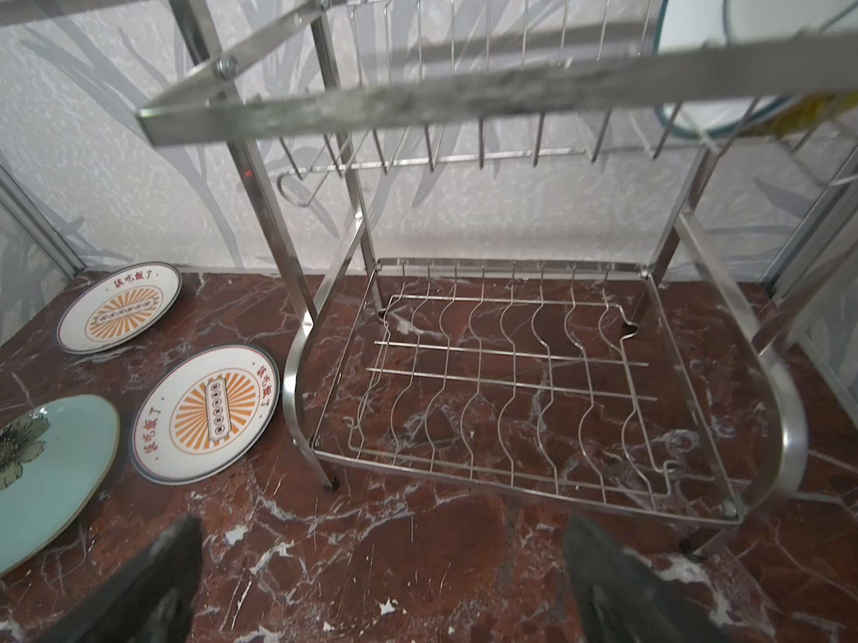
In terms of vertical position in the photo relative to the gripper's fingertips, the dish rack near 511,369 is further up.
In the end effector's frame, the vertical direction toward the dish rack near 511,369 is down.
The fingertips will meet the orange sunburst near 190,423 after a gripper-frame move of 233 mm left, 208 mm down and 277 mm forward.
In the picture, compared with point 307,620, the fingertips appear higher.
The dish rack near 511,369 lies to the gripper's right.
